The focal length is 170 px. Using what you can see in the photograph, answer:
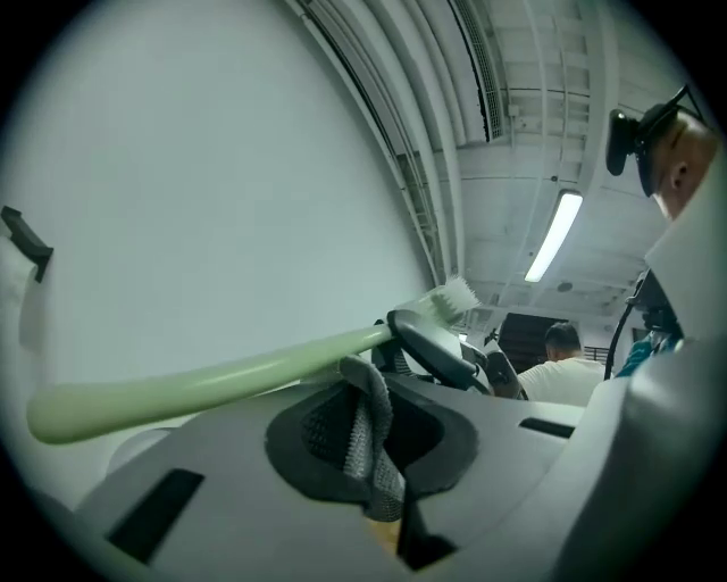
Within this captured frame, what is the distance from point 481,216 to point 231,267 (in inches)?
77.53

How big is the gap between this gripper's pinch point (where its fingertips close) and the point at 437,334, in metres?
0.054

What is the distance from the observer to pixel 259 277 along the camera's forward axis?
1.752 feet

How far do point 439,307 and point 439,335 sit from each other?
0.199ft

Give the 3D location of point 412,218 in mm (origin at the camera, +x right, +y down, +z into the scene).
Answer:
(446, -613, 1389)

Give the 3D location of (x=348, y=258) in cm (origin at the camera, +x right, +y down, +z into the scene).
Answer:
(-7.0, -16.3, 89.3)

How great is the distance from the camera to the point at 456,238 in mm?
1419

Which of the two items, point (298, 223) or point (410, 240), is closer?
point (298, 223)

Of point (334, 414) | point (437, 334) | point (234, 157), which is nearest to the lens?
point (334, 414)

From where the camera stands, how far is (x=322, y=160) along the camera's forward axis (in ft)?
2.167

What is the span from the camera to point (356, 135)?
80.9 centimetres

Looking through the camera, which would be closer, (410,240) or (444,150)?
(444,150)

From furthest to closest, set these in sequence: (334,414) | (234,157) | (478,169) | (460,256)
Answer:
(460,256)
(478,169)
(234,157)
(334,414)

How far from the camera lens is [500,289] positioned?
207.4 cm

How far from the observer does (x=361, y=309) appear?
3.431ft

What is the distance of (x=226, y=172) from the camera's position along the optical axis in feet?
1.249

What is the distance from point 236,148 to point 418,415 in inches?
28.86

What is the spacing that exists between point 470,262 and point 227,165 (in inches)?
94.10

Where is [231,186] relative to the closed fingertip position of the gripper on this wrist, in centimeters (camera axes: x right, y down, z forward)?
(-40.8, -36.9, 29.4)

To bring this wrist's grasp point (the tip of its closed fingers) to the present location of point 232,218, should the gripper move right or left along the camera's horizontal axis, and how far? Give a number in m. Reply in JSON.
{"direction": "left", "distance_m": 0.403}

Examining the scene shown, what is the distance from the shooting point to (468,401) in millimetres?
62

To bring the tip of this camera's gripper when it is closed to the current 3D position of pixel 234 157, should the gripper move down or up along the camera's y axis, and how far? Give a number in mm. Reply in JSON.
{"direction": "up", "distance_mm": 470}

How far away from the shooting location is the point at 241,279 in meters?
0.483

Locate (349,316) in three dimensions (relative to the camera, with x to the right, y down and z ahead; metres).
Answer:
(-0.068, 0.154, 0.957)

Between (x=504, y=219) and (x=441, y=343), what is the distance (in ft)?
6.364

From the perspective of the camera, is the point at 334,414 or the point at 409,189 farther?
the point at 409,189

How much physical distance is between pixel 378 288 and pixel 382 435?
111.4 cm
